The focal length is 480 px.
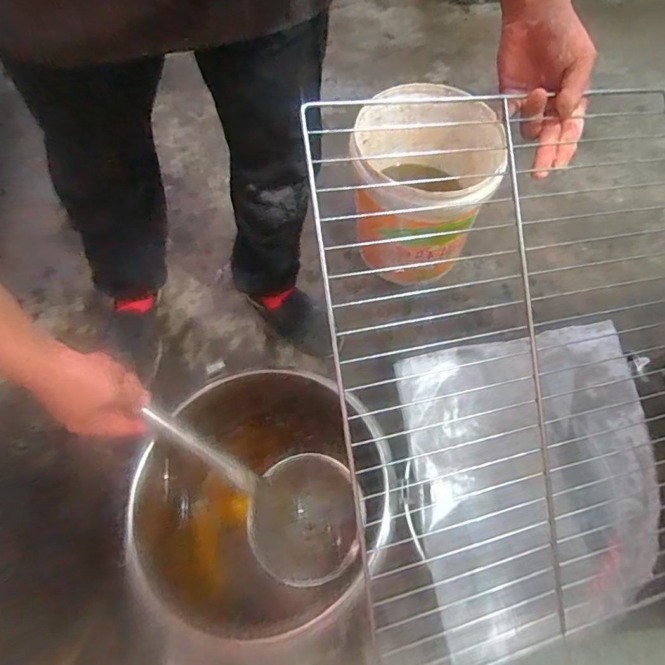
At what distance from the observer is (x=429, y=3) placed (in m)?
1.609

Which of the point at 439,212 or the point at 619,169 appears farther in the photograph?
the point at 619,169

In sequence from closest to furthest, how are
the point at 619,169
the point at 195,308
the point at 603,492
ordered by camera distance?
the point at 603,492, the point at 195,308, the point at 619,169

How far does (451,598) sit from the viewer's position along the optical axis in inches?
24.21

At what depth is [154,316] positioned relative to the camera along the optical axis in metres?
1.087

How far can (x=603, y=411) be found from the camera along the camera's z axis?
0.710m

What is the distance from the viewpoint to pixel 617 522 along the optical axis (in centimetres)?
65.0

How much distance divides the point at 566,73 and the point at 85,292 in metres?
1.057

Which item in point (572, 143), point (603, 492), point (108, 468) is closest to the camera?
point (572, 143)

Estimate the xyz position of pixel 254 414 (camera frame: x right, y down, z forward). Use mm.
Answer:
(-131, 138, 854)

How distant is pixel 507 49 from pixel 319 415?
0.623 metres

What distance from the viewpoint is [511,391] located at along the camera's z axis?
707 millimetres

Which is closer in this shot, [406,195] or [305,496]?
[305,496]

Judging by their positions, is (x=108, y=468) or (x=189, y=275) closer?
(x=108, y=468)

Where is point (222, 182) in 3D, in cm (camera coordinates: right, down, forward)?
(-29.7, -41.3, 130.7)

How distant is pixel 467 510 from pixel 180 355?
66.9 centimetres

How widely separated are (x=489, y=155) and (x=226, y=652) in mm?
1006

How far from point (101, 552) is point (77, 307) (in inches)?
19.96

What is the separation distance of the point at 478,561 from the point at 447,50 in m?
1.642

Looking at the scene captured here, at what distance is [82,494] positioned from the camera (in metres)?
0.888

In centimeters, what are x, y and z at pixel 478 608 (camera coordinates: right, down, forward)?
(18.2, 33.9, 60.7)

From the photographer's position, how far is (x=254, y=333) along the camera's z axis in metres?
1.084

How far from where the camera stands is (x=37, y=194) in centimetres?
119.4
